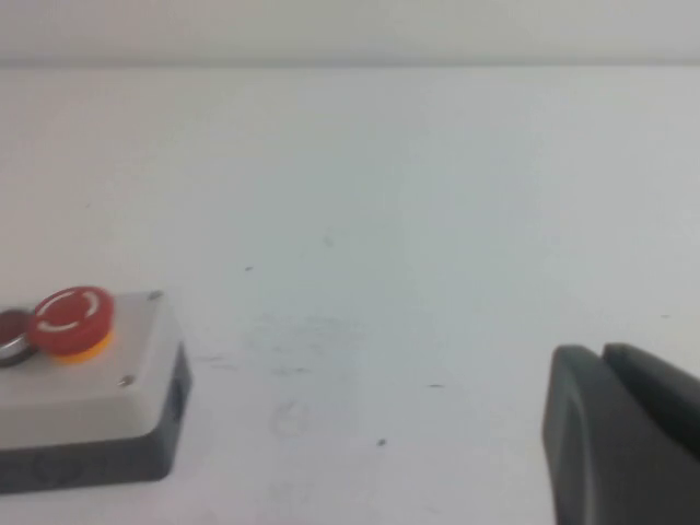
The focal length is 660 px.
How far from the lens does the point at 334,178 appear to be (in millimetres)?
572

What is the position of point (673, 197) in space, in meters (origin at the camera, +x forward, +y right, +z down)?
(0.504, 0.251, -0.055)

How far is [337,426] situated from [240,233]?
20.9 centimetres

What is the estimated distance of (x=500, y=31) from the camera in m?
0.728

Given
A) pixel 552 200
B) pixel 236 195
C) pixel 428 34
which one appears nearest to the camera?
pixel 552 200

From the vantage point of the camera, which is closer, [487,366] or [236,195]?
[487,366]

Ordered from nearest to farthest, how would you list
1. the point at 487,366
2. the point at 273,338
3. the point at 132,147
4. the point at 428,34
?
the point at 487,366, the point at 273,338, the point at 132,147, the point at 428,34

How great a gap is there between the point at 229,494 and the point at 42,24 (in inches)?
26.56

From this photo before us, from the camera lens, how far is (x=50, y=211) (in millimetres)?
565

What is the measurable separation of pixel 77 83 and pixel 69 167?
0.223 meters

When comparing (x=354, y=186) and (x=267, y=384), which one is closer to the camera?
(x=267, y=384)

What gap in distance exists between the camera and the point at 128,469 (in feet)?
1.097

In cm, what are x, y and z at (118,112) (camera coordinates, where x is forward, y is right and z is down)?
(72.5, -24.2, -17.2)

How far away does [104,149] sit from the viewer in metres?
0.653

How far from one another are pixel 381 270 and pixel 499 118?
0.258 meters

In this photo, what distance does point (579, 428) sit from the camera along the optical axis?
0.072 m

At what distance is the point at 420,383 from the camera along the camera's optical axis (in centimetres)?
37.8

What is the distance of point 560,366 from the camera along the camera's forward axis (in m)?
0.109

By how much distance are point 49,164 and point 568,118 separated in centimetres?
49.2

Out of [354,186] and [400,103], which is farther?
[400,103]

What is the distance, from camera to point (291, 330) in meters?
0.422

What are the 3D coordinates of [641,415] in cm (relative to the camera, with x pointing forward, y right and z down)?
(7.7, 3.5, 1.7)

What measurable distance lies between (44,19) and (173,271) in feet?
1.562
